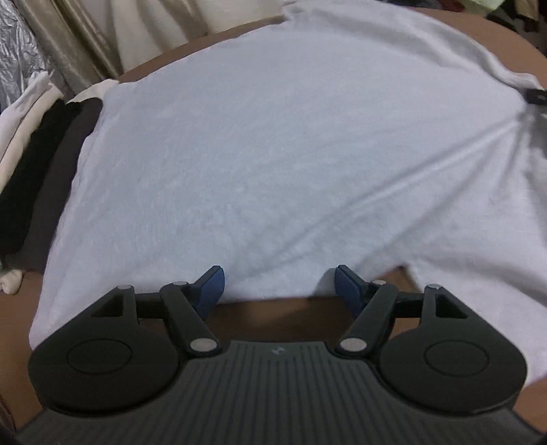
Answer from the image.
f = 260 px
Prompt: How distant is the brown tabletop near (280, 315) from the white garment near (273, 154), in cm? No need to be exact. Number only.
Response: 13

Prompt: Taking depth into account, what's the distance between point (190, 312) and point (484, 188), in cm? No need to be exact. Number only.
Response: 21

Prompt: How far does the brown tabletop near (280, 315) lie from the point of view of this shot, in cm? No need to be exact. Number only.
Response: 15

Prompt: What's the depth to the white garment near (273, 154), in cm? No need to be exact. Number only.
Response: 21

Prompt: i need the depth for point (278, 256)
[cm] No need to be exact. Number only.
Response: 17

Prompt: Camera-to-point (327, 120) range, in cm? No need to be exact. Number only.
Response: 21

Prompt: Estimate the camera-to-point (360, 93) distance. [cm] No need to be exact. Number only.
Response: 22

